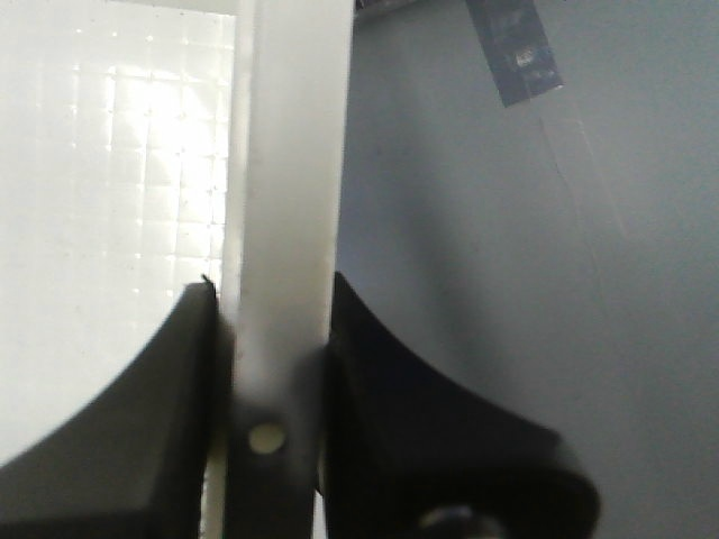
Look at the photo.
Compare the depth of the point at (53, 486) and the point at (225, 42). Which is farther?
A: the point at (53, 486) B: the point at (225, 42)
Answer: B
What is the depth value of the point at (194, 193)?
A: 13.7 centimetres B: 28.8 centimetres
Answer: B
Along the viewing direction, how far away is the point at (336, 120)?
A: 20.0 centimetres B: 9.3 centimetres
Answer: B
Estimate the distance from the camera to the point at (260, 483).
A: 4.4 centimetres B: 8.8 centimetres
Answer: B
